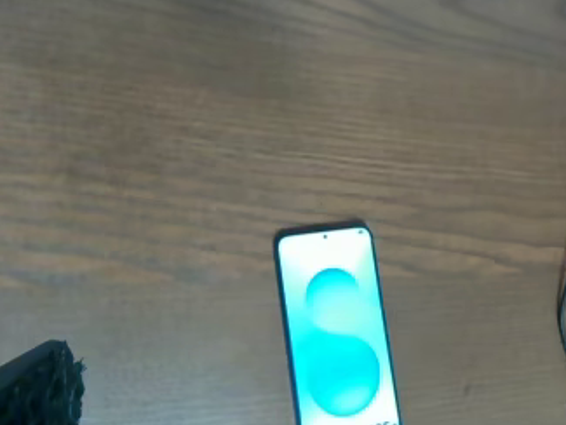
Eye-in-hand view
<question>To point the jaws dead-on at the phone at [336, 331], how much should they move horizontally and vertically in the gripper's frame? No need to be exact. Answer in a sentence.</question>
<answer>Move the gripper 4 mm right and 203 mm down.</answer>
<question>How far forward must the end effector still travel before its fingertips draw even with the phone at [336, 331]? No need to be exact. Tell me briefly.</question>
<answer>Around 240 mm to go.</answer>
